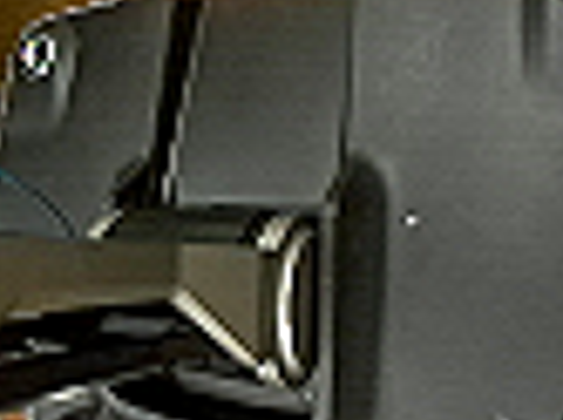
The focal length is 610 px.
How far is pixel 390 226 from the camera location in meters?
0.46

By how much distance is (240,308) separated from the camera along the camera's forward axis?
380 mm

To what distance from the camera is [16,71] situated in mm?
670

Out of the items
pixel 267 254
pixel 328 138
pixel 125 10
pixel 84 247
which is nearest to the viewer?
pixel 84 247

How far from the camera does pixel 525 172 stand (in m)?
0.44

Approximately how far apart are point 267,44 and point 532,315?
0.33m

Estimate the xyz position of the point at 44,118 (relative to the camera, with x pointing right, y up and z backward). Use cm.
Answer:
(-26.0, 10.0, -64.3)

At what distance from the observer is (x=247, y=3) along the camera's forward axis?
0.62 meters

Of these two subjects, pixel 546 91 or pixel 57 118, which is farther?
pixel 57 118

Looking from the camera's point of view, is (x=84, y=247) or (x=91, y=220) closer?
(x=84, y=247)

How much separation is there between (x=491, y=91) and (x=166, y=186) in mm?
296

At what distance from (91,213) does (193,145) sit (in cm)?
12.0

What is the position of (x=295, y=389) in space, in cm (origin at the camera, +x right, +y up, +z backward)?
(0.8, -11.9, -42.2)

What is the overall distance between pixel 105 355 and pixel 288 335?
13.2 centimetres

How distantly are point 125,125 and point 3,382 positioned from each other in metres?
0.38

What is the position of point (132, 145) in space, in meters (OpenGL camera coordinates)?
(-0.145, 0.063, -0.582)

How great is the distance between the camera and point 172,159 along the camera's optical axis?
0.59 meters

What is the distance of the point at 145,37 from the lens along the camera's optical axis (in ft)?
1.98

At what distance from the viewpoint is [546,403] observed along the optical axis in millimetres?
411

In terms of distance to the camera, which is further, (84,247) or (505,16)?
(505,16)

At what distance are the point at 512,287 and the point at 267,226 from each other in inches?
6.54

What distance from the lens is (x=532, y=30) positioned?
456mm

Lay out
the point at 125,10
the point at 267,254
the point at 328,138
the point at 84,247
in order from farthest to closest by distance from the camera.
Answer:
the point at 125,10, the point at 328,138, the point at 267,254, the point at 84,247
